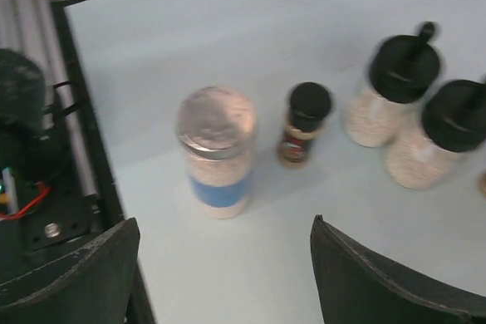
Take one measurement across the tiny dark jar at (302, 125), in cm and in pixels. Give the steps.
Real size ≈ 3.4 cm
Endpoints: (285, 121), (322, 130)
Size in the image = sqrt((322 - 285)^2 + (130 - 121)^2) = 38 px
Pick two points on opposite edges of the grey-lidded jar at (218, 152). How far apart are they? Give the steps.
Real size ≈ 5.5 cm
Endpoints: (184, 152), (254, 152)
Size in the image = 254 - 184 = 70 px
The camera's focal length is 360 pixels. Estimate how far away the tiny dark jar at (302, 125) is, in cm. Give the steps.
Depth = focal length * real size / size in the image = 360 * 3.4 / 38 = 32.2 cm
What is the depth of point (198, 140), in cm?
24.9
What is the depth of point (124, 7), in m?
0.502
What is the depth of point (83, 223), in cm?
37.2
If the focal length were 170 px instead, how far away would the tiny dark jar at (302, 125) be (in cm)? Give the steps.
Depth = focal length * real size / size in the image = 170 * 3.4 / 38 = 15.2 cm
